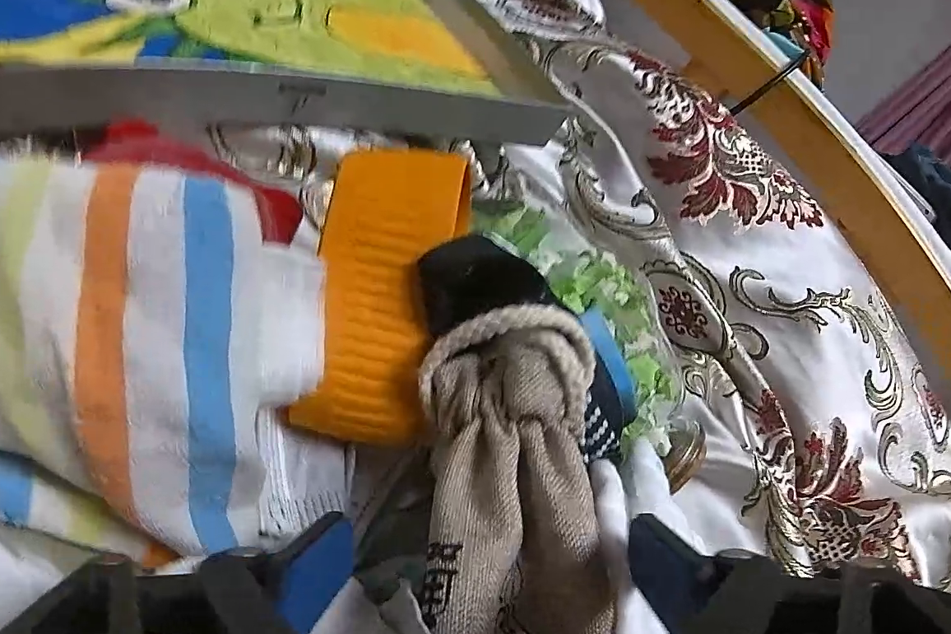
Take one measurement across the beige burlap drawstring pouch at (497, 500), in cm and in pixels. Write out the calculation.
Actual size ≈ 4.2 cm
Opposite edges: (433, 505), (592, 494)
Apparent size = √((592 - 433)² + (505 - 494)²) = 159 px
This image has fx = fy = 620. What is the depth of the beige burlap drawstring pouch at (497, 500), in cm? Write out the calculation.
Distance = focal length · actual size / apparent size = 620 · 4.2 / 159 = 16.4 cm
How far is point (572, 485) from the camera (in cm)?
16.0
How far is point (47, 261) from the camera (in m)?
0.110
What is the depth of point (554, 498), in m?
0.158
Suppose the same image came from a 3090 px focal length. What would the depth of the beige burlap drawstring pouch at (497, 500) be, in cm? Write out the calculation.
Distance = focal length · actual size / apparent size = 3090 · 4.2 / 159 = 81.6 cm
